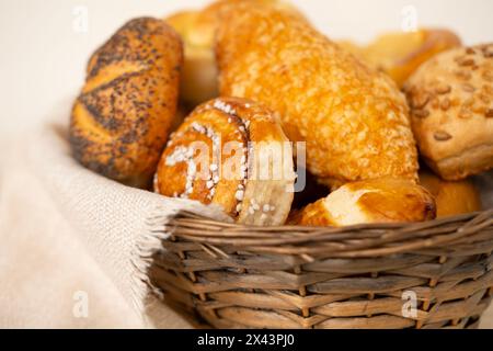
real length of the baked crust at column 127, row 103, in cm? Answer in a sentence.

Taking its longest dimension, the baked crust at column 127, row 103 measures about 8.9 centimeters.

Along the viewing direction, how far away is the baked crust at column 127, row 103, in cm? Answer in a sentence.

The distance from the camera to the baked crust at column 127, row 103 is 46.3 centimeters.

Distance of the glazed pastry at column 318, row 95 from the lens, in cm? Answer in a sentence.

As far as I can tell, the glazed pastry at column 318, row 95 is 44.1 centimeters from the camera.

